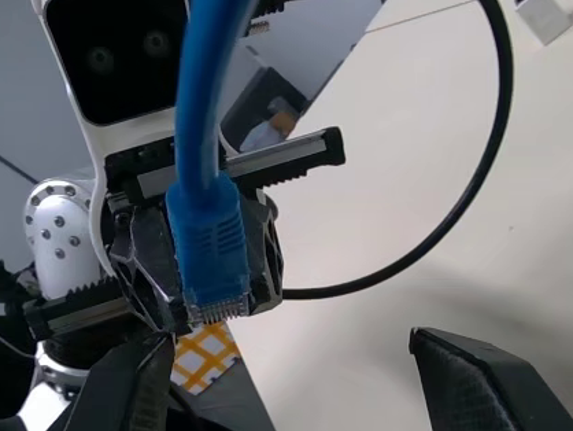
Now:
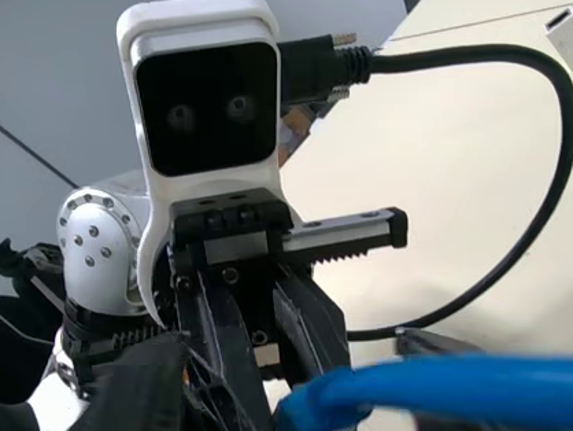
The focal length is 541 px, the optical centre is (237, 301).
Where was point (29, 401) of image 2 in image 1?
[19, 414]
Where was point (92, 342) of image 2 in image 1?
[76, 347]
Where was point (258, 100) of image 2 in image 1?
moved
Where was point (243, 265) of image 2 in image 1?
hidden
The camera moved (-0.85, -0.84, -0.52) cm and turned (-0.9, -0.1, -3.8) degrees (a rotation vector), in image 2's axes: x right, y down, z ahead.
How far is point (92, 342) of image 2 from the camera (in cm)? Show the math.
Same point in image 1: (76, 347)
Lens distortion: small
Corrected for the turn = (76, 347) rotated by (0.9, 0.1, 3.8) degrees = (75, 328)
Shift in x = 75 - 92 = -17 px
Pixels from centre = 75 - 237 = -162 px
Depth = (focal length × move right - pixels from centre × move ahead) / shift = (541 × (-0.85) - (-162) × (-0.52)) / (-17) = (-459.85 - 84.24) / (-17) = -544.09 / (-17) = 32.0 cm
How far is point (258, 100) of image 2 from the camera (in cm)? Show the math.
Same point in image 1: it moved, so can't triangulate
Depth ≈ 15.8 cm
